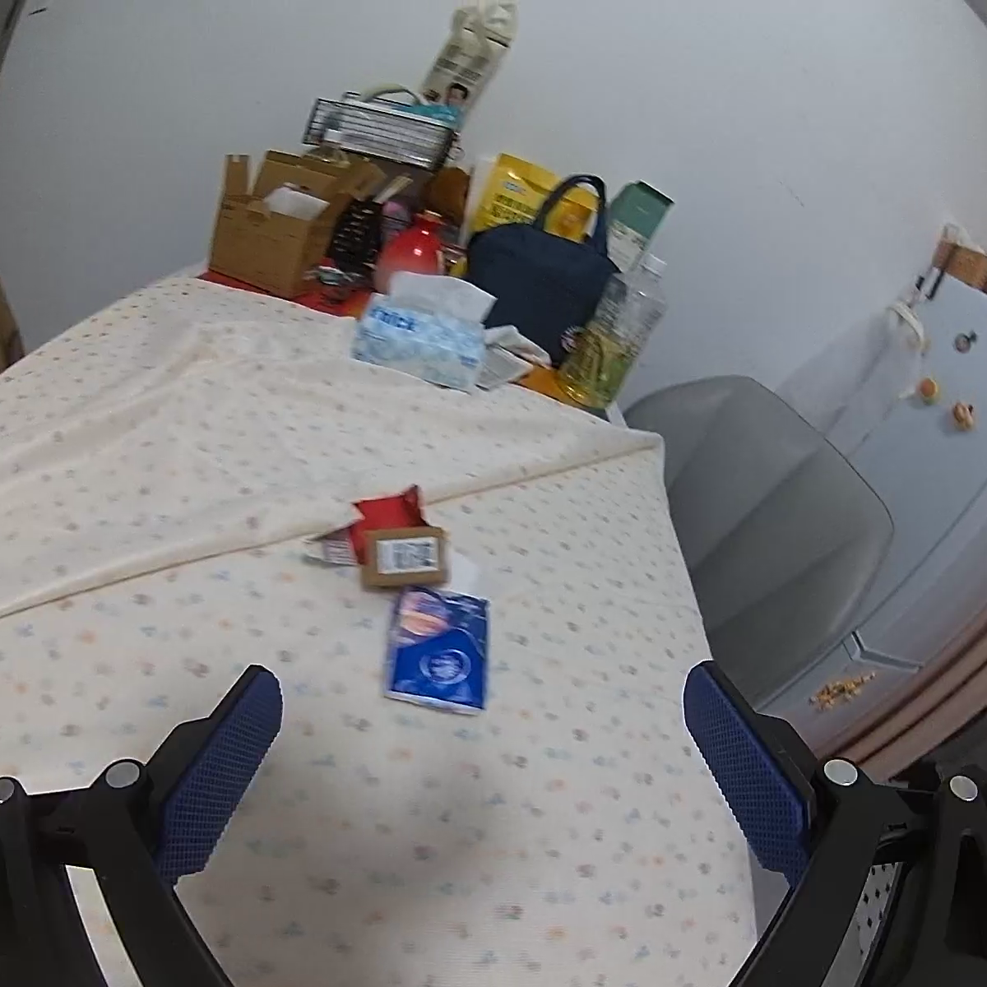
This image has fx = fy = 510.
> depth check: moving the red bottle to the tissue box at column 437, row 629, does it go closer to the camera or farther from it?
Closer.
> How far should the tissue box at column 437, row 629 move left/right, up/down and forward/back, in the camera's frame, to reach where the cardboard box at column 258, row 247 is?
26.6 cm to the left; 42.7 cm up; 26.0 cm forward.
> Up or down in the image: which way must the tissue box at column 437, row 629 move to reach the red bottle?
Up.
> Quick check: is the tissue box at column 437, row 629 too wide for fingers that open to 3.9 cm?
Yes.
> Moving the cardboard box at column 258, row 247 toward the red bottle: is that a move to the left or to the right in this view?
Right.
